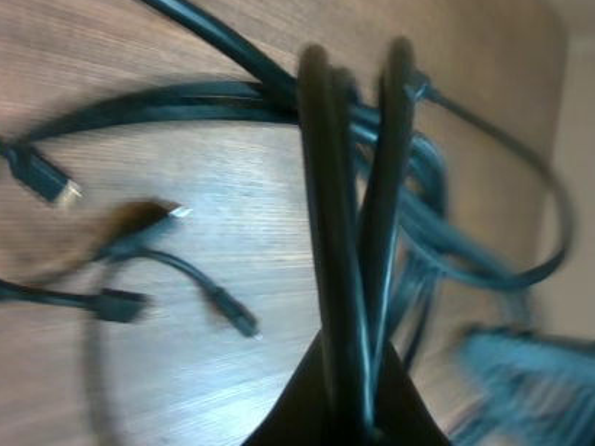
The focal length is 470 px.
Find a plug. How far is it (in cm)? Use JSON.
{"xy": [41, 176], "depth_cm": 21.5}
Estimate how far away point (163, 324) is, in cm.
27.3
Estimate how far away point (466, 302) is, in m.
0.617
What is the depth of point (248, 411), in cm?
33.5
